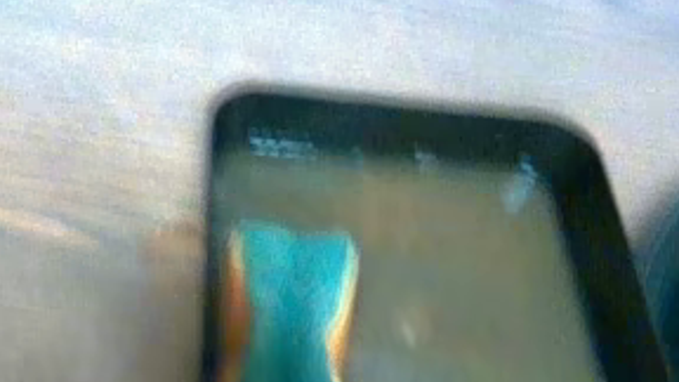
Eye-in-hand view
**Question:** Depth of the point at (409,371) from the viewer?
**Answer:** 32.6 cm

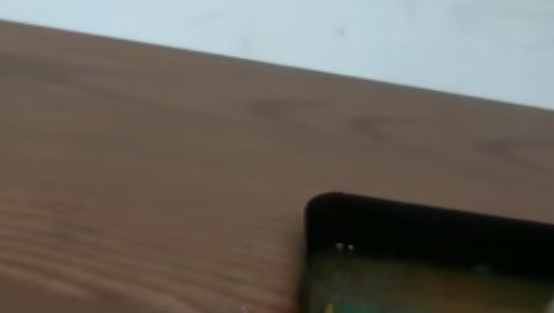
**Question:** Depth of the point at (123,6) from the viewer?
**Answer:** 58.8 cm

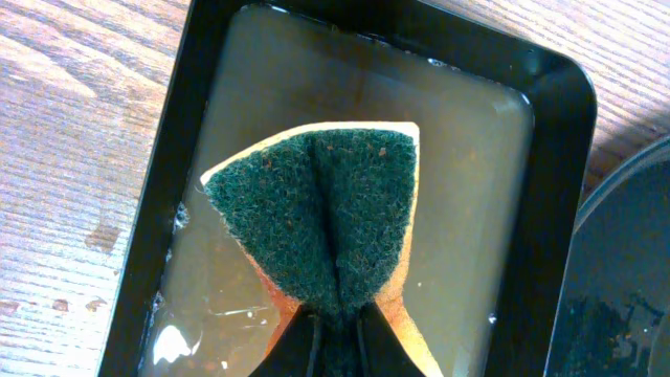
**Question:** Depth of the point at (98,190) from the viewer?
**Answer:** 15.3 cm

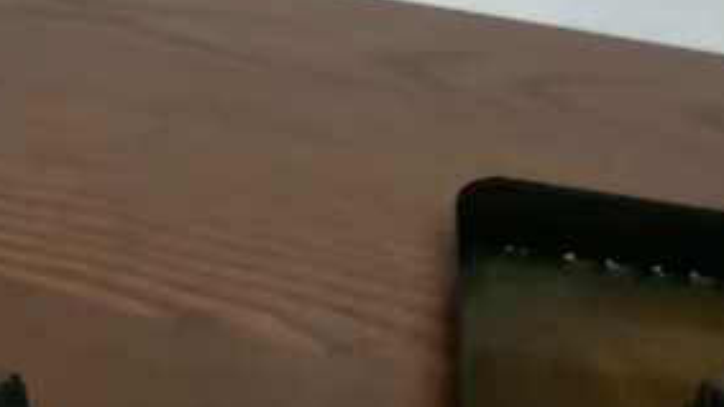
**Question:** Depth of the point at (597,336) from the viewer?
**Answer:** 33.9 cm

